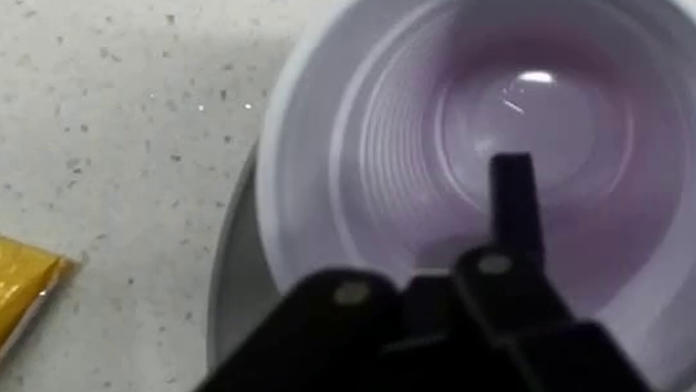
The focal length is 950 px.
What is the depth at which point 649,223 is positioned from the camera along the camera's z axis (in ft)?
0.64

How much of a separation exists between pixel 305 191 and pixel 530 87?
0.06m

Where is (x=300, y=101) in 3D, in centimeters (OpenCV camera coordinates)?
(-0.9, -1.9, 18.8)

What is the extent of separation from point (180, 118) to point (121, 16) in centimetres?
3.6

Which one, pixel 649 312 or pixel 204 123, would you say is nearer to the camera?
pixel 649 312

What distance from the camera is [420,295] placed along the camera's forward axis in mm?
130

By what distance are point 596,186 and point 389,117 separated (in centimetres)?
4.8

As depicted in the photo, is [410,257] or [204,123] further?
[204,123]

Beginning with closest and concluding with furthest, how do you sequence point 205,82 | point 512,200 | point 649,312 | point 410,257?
point 512,200 < point 649,312 < point 410,257 < point 205,82

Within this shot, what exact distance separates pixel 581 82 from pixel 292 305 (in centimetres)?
11.0

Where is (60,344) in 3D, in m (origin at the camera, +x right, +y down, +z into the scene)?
(-0.089, 0.046, 0.321)

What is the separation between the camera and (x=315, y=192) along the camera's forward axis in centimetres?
19.5

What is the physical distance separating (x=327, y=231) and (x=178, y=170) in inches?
4.79

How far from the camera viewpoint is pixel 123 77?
0.999 feet

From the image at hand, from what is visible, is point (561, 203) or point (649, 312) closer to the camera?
point (649, 312)

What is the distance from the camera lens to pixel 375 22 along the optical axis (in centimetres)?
18.8

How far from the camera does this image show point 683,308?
0.582ft

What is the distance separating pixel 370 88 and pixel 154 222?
130 mm

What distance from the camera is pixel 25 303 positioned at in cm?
30.8

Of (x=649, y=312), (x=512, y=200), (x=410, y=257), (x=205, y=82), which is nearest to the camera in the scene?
(x=512, y=200)

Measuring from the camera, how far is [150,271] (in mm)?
312

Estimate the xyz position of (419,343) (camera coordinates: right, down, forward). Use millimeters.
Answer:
(9, 18, 119)

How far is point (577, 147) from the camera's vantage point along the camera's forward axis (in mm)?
208
